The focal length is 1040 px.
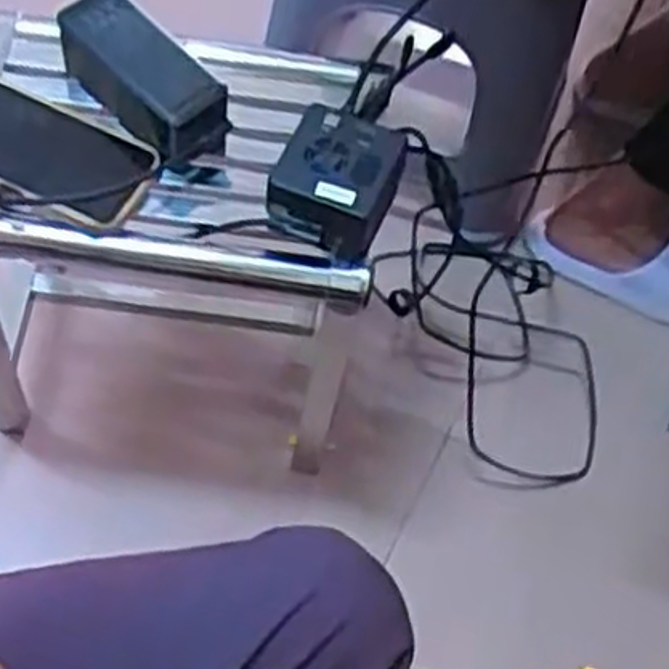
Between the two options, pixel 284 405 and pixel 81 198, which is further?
pixel 284 405

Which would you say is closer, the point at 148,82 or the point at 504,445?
the point at 148,82

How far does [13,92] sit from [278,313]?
30.1 centimetres

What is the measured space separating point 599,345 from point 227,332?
366mm

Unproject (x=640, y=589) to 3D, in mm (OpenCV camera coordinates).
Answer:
(282, 236, 954)

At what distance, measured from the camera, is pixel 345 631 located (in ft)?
1.872

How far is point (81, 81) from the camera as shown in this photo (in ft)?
2.617

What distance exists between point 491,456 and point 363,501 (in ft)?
0.430

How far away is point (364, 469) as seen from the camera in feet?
3.279

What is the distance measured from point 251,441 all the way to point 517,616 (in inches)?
11.84

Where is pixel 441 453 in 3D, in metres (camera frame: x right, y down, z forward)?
(0.103, 0.116, 1.004)

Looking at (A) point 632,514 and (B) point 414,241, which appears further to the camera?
(B) point 414,241

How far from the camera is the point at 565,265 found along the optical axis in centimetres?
112.3

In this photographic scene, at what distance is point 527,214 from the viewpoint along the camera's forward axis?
1110 mm

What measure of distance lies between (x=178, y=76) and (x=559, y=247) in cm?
50.9

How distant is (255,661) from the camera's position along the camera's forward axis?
54.5 cm

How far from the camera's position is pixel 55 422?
38.94 inches

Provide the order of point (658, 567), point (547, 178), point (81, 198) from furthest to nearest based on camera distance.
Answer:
point (547, 178)
point (658, 567)
point (81, 198)

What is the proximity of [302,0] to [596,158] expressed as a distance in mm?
316

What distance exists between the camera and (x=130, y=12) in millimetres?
765

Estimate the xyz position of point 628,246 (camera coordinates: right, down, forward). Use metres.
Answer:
(0.296, -0.084, 1.105)

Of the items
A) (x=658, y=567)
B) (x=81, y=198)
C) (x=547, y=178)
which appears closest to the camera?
(x=81, y=198)

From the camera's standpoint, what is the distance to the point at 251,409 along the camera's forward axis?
102.4 centimetres
